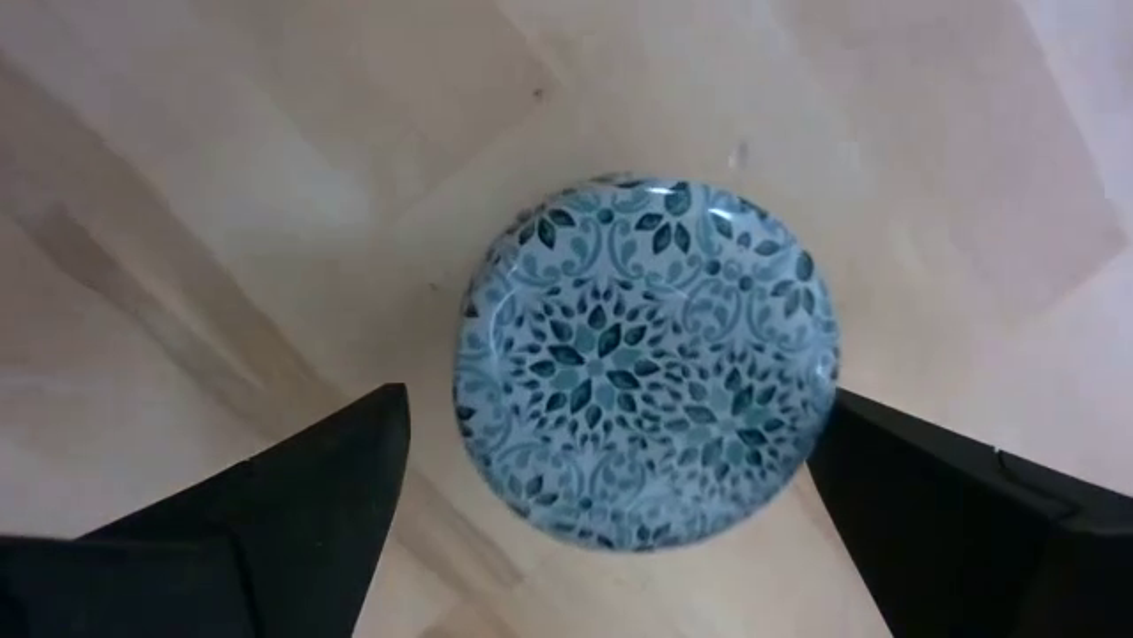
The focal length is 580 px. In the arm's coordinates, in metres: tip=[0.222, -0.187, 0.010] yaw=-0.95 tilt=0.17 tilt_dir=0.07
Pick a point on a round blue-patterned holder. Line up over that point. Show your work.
Round blue-patterned holder: pixel (641, 355)
Where the gripper would land: (617, 413)
Gap right in the picture ≈ -0.001 m
Gap up in the picture ≈ 0.016 m
Picture right, in the arm's axes = (cos(yaw), sin(yaw)) = (cos(-0.95), sin(-0.95)) = (0.582, -0.813)
Picture up, in the arm's axes = (-sin(yaw), cos(yaw)) = (0.813, 0.582)
Move = gap right · picture right + gap up · picture up = -0.001 · (0.582, -0.813) + 0.016 · (0.813, 0.582) = (0.012, 0.010) m
New position = tip + move = (0.222, -0.187) + (0.012, 0.010) = (0.234, -0.177) m
Distance to move = √(0.012² + 0.010²) = 0.016 m
Lined up before the move (within 0.02 m)? 0.016 < 0.02, so yes
